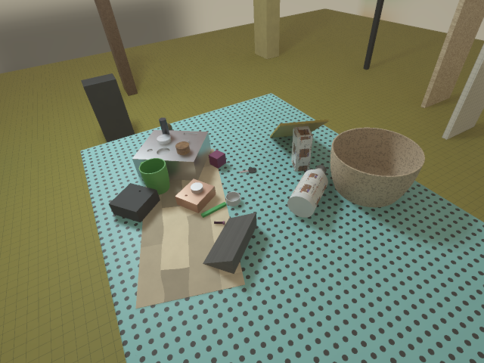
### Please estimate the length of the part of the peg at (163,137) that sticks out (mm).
13

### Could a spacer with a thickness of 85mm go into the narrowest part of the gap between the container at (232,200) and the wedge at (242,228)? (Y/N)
N

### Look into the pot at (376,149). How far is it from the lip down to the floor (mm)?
114

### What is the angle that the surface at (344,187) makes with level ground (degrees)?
77

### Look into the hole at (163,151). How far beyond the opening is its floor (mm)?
7

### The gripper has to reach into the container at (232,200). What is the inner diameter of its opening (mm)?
36

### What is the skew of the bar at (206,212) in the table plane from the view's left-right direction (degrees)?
34

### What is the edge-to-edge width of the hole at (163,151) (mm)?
39

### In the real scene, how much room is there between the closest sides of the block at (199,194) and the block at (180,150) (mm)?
26

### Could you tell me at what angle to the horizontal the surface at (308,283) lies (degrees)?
0

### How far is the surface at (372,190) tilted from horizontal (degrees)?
83

